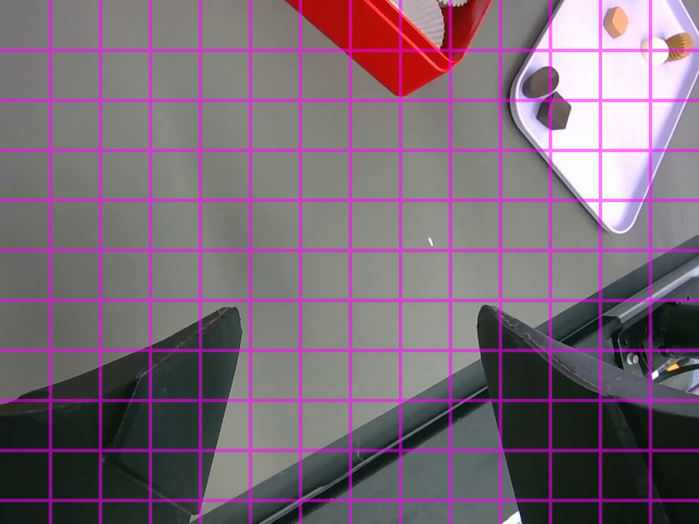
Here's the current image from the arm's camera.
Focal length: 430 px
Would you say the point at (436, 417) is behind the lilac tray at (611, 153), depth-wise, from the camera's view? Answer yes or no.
No

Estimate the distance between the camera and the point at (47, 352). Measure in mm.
240 mm

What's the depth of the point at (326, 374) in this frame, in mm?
320 mm

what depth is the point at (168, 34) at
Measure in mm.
267 mm

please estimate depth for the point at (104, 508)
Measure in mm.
74 mm

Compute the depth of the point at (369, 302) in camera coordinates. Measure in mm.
336 mm

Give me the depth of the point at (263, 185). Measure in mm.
296 mm

